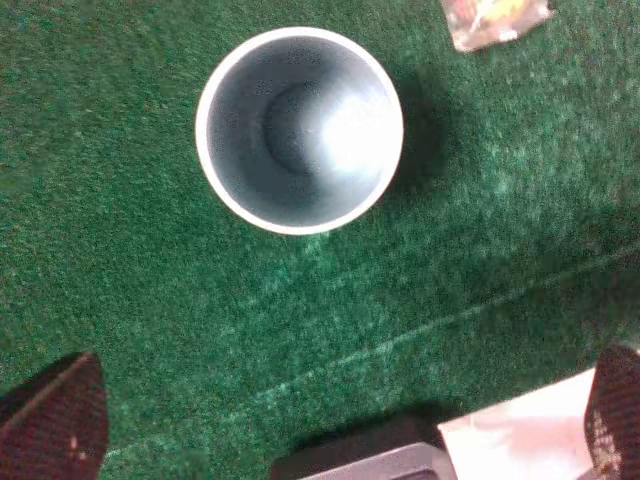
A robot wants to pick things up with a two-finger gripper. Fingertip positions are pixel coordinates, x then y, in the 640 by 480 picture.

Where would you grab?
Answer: [[252, 23], [346, 233]]

